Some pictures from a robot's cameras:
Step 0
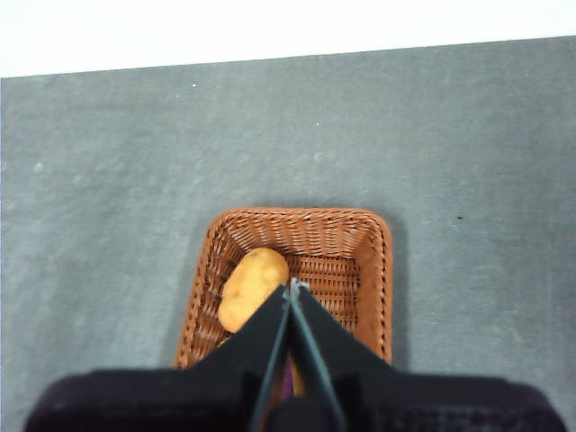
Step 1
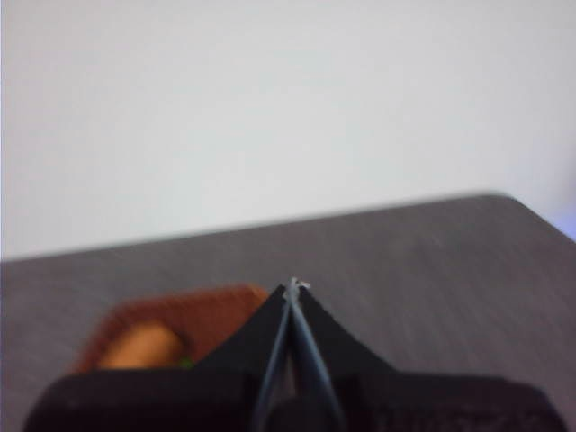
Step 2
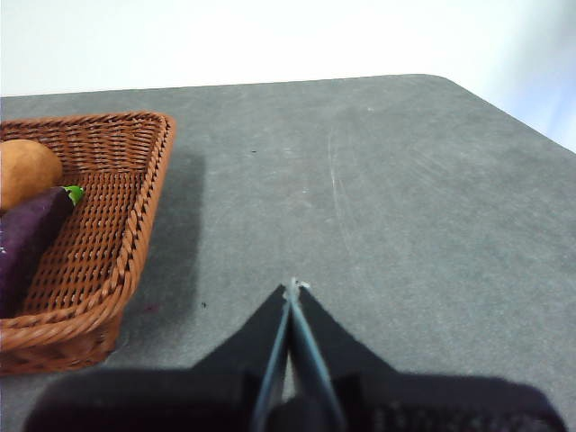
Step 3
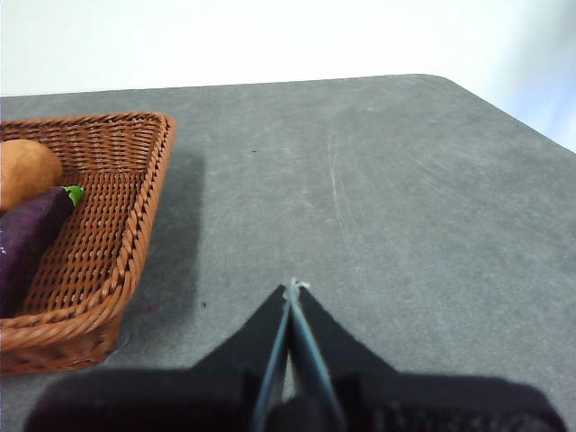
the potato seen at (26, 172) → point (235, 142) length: 233 millimeters
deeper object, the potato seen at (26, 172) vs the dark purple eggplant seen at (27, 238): the potato
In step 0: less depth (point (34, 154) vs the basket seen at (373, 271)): the basket seen at (373, 271)
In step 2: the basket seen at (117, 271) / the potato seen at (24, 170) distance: 177 millimeters
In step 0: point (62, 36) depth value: 612 millimeters
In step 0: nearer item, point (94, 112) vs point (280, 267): point (280, 267)
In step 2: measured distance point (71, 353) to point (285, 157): 309 millimeters
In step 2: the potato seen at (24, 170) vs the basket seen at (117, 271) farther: the potato
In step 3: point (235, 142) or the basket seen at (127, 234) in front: the basket seen at (127, 234)
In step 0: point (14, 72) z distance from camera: 687 millimeters
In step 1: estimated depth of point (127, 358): 399 millimeters
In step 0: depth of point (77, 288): 493 millimeters
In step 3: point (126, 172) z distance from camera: 413 millimeters
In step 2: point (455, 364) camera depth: 245 millimeters
